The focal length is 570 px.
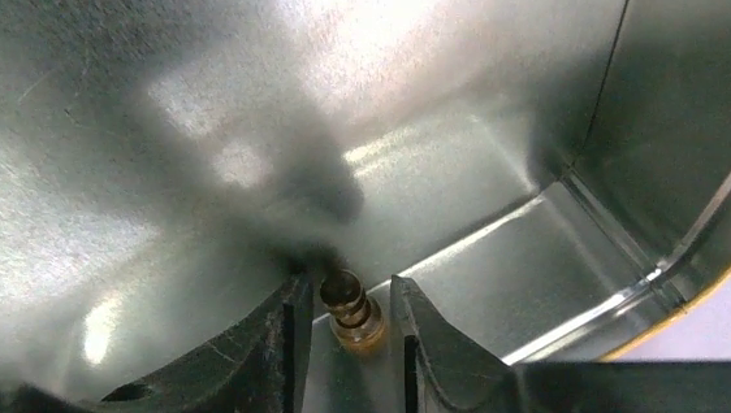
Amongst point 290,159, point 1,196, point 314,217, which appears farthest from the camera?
point 314,217

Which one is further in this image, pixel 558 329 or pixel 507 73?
pixel 558 329

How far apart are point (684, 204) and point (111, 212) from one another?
123mm

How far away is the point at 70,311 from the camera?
12.0 cm

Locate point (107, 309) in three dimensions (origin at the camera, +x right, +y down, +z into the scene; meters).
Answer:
(-0.057, 0.023, 0.125)

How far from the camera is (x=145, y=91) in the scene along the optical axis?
0.280 ft

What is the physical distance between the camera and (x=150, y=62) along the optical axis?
82mm

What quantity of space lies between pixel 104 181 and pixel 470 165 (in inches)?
3.47

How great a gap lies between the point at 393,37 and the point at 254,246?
5.9 centimetres

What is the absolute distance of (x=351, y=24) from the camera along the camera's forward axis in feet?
0.304

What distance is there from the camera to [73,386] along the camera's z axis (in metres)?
0.144

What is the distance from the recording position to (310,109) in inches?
4.11

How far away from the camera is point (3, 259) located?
0.326 ft

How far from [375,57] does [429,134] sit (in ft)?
0.103

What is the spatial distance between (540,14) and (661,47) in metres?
0.028

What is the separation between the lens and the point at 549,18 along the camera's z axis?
11.4 cm

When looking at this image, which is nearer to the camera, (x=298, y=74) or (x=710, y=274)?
(x=298, y=74)

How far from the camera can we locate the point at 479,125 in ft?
0.438

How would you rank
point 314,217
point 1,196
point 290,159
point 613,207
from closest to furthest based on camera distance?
point 1,196 → point 290,159 → point 314,217 → point 613,207

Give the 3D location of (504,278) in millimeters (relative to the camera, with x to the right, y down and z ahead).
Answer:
(43, 23, 176)

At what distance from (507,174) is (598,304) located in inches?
1.86

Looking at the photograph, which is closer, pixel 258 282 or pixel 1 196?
pixel 1 196

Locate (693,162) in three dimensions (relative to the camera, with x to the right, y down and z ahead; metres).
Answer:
(0.071, -0.009, 0.121)
